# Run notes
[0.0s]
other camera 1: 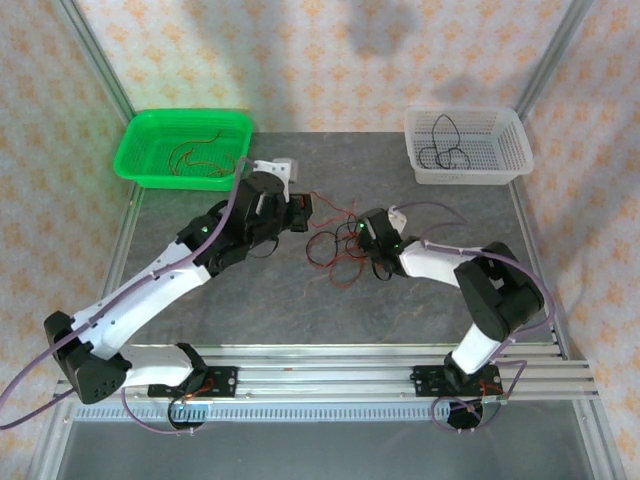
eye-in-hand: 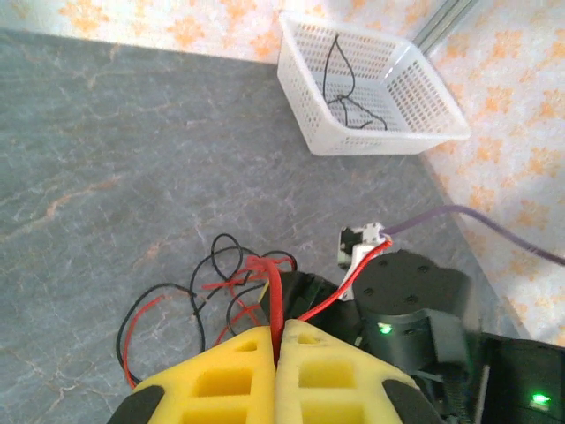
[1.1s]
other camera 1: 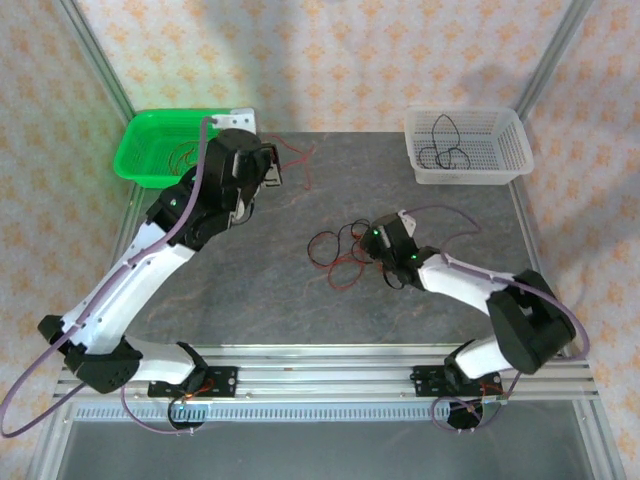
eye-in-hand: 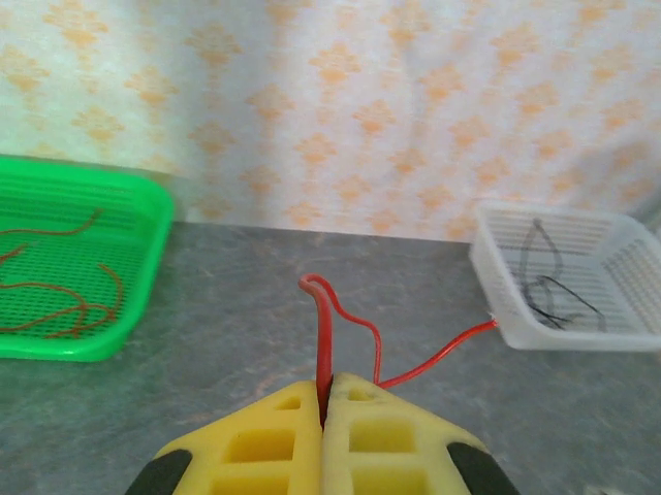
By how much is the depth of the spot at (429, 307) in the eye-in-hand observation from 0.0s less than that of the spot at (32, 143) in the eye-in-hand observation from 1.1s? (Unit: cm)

33.4 centimeters

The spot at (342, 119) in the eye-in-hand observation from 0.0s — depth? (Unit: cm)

65.7 centimeters

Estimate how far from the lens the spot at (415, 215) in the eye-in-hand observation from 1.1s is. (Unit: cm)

69.9 centimeters

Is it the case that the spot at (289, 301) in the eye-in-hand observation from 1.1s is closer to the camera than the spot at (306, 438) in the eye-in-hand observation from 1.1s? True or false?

false

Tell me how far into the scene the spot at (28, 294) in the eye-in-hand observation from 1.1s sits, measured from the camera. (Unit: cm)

51.0 centimeters

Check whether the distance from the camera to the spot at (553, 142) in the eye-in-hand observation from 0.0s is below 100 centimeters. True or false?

true

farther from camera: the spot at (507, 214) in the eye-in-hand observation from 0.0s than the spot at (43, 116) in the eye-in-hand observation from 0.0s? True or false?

true

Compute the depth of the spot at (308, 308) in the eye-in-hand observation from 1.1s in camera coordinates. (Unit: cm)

59.1 centimeters

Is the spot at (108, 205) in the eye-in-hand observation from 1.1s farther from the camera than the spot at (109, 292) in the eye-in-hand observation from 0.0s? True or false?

true

